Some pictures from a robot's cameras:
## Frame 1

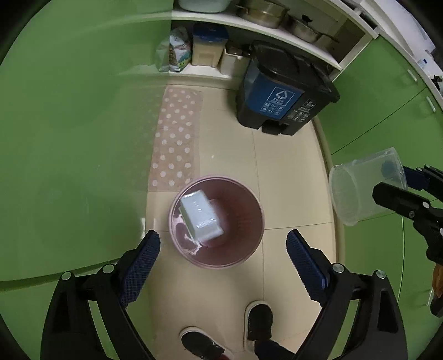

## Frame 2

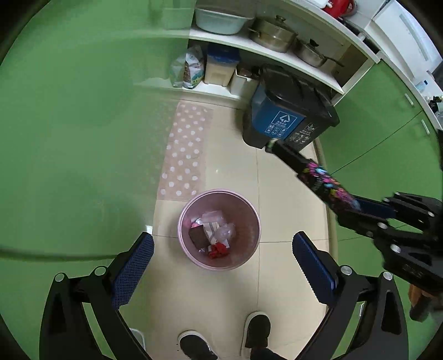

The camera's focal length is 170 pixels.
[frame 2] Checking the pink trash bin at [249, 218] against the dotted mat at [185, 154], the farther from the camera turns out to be the dotted mat.
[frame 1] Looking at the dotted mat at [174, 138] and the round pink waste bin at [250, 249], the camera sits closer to the round pink waste bin.
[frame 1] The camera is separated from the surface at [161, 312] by 494 millimeters.
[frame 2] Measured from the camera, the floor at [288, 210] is 819 millimeters away.
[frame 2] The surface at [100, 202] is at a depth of 175 millimeters.
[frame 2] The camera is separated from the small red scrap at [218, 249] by 549 millimeters.
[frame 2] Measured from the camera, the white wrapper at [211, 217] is 599 millimeters away.
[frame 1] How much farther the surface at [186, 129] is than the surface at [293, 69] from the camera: 237 millimeters.
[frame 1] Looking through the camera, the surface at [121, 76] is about 215 millimeters away.
